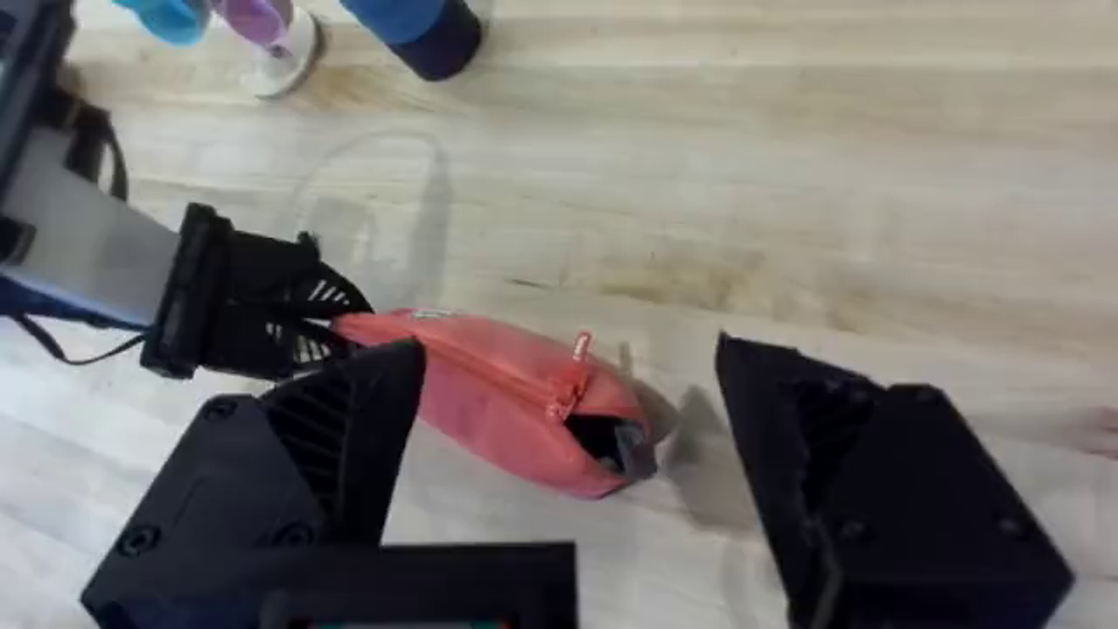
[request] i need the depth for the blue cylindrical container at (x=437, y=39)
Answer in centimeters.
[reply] 52.3 cm or so.
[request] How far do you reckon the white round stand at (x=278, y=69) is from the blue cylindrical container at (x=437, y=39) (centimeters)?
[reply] Estimated: 21.6 cm.
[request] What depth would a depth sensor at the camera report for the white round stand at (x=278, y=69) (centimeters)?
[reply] Maybe 63.8 cm.
